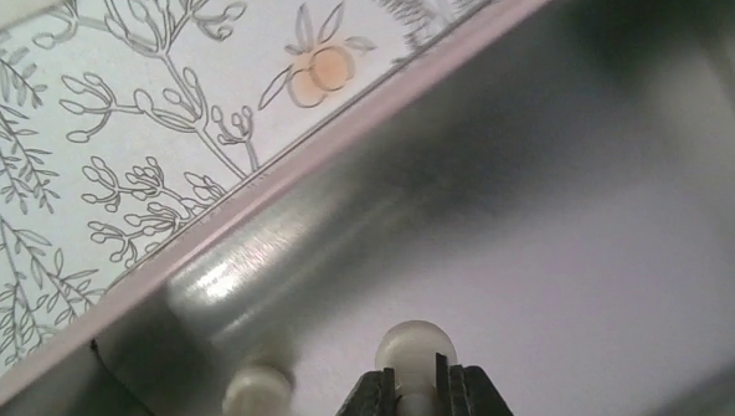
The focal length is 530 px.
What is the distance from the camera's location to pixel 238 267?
0.489 ft

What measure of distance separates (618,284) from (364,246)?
0.244 feet

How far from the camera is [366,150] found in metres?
0.14

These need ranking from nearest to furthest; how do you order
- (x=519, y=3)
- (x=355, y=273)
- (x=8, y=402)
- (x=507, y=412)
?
(x=507, y=412) → (x=8, y=402) → (x=519, y=3) → (x=355, y=273)

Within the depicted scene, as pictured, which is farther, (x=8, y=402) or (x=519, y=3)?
(x=519, y=3)

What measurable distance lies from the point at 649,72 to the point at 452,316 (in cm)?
8.5

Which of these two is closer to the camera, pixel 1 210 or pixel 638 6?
pixel 638 6

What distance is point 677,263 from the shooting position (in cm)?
14.6

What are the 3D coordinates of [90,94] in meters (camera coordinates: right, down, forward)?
(-0.069, -0.028, 0.139)

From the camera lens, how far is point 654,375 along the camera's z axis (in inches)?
6.14

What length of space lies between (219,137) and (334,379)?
0.08 m

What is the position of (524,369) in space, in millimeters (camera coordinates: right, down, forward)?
(47, 49, 156)

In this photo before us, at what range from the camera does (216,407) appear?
6.35 inches

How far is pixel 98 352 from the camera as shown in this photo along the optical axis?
0.508 feet

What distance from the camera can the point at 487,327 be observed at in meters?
0.15

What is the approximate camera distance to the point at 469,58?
0.13 m

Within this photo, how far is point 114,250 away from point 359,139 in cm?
7.3

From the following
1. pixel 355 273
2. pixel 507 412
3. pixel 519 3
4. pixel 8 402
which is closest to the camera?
pixel 507 412

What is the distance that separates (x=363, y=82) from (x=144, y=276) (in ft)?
0.26

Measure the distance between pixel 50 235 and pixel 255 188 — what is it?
0.187 feet

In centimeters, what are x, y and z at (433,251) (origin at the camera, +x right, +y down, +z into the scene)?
(1.9, 1.2, 14.7)

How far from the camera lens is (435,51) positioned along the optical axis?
13.3cm
